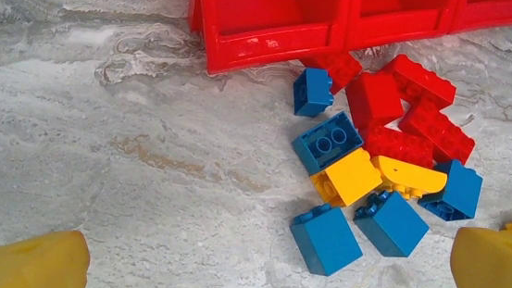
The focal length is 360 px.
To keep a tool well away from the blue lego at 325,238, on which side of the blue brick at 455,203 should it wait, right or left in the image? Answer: right
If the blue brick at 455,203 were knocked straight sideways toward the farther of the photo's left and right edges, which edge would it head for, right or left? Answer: left
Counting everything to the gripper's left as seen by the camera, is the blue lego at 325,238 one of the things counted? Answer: no
